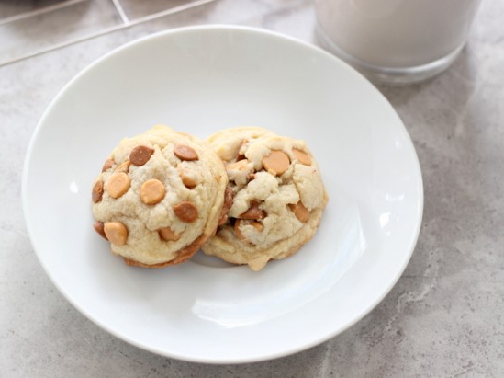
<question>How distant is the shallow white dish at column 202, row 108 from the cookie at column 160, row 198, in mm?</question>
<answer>94 millimeters</answer>
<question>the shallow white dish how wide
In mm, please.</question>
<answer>206 millimeters</answer>
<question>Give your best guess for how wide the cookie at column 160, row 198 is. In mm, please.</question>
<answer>68 millimeters</answer>
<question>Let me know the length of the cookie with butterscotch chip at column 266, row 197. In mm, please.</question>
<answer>68 millimeters</answer>
